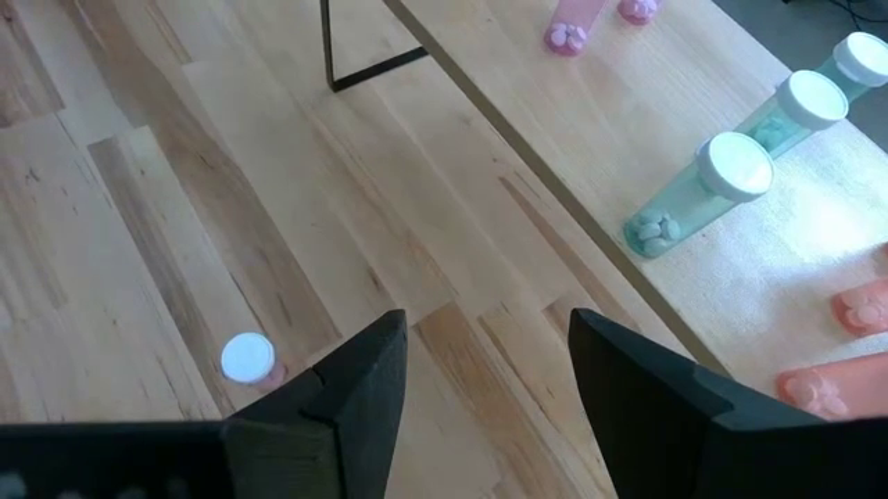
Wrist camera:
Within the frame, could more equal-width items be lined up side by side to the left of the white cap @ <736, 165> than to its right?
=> Yes.
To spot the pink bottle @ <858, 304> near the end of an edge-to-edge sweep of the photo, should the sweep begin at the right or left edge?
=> Left.
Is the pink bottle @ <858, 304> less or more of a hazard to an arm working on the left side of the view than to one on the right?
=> Less.
